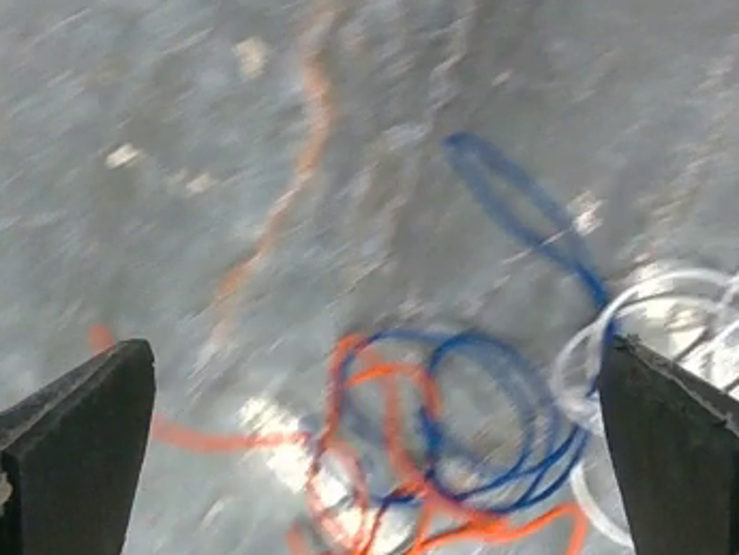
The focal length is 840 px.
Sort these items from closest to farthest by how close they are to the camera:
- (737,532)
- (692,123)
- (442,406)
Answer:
(737,532) → (692,123) → (442,406)

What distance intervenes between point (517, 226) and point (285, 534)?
4.47 inches

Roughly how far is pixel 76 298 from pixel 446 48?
131mm

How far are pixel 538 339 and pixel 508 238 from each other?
0.03m

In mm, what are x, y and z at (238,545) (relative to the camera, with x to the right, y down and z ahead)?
(-39, 80, 253)

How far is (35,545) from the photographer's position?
0.10m

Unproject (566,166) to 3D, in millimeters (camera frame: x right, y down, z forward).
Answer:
(53, -30, 222)

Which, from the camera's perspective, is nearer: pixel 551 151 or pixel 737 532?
pixel 737 532

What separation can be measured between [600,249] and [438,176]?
4.8 cm

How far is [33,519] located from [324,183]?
0.15 meters

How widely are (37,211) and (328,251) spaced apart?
89 mm

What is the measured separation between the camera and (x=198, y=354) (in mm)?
247

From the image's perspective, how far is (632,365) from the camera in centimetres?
13.2

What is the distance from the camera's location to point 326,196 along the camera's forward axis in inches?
9.21

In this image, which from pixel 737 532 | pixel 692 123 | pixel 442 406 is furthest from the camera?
pixel 442 406

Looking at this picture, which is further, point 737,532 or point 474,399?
point 474,399

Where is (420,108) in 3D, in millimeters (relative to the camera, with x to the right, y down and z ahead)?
(14, -46, 226)

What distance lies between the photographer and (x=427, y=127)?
0.23m

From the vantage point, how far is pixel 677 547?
11.3cm

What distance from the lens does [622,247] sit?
0.729 ft

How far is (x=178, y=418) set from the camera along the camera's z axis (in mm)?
251

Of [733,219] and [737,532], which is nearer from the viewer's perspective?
[737,532]

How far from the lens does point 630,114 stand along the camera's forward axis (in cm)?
21.7
